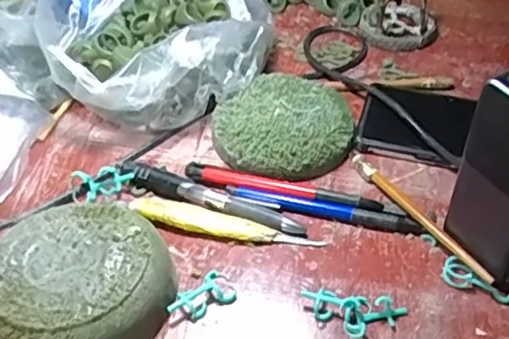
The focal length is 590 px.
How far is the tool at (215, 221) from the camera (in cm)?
39.8
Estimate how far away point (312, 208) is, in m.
0.409
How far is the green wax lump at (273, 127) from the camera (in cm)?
45.5
